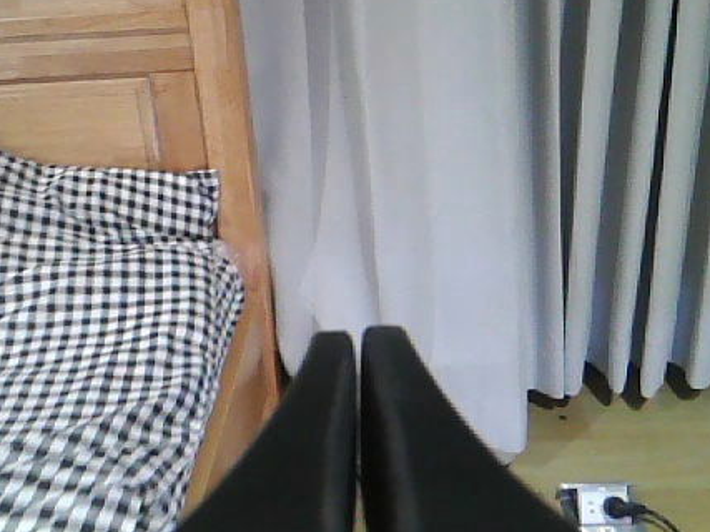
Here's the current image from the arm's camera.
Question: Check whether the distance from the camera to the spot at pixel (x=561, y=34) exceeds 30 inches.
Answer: Yes.

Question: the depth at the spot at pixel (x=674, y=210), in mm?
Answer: 1383

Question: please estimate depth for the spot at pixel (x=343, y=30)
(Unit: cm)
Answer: 115.7

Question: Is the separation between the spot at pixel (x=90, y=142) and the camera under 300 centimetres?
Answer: Yes.

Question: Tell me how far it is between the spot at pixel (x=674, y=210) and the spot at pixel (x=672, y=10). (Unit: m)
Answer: 0.332

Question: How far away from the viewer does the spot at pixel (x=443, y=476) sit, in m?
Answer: 0.082

